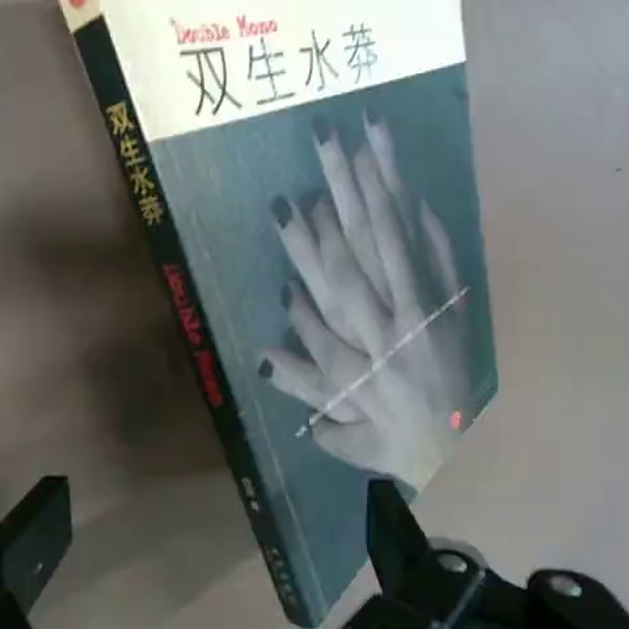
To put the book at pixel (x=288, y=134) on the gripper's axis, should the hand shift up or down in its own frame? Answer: The gripper should go up.
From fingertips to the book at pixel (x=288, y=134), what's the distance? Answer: I estimate 109 millimeters.
